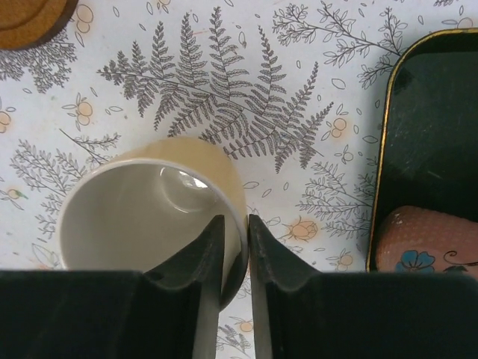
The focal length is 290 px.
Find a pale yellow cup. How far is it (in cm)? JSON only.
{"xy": [135, 211], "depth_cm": 18.2}
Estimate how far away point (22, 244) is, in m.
0.24
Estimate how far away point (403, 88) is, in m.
0.19
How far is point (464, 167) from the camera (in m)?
0.20
